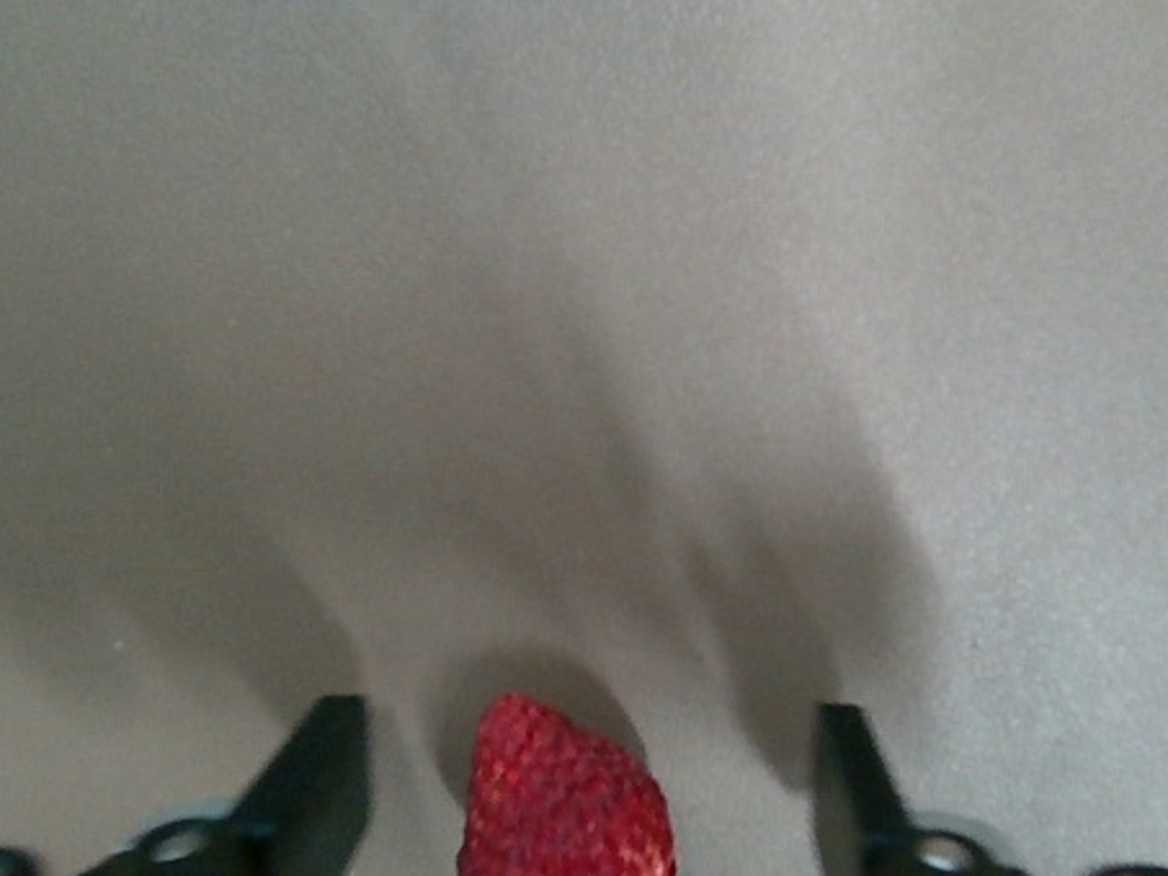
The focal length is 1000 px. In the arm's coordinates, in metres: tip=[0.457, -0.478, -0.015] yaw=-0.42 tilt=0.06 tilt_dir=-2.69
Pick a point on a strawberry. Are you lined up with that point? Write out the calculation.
Strawberry: pixel (563, 836)
Where the gripper would land: (590, 785)
Error right in the picture ≈ -0.001 m
Error up in the picture ≈ 0.009 m (measured parallel to the ground, though from here the point appears below the landing spot)
Picture right, in the arm's axes = (cos(yaw), sin(yaw)) = (cos(-0.42), sin(-0.42)) = (0.913, -0.408)
Picture up, in the arm's axes = (-sin(yaw), cos(yaw)) = (0.408, 0.913)
Move = error right × picture right + error up × picture up = -0.001 × (0.913, -0.408) + 0.009 × (0.408, 0.913) = (0.003, 0.009) m
Target = tip + move = (0.457, -0.478) + (0.003, 0.009) = (0.460, -0.469) m
Distance to move = √(0.003² + 0.009²) = 0.009 m
Lined up (within 0.02 m)? 0.009 < 0.02, so yes
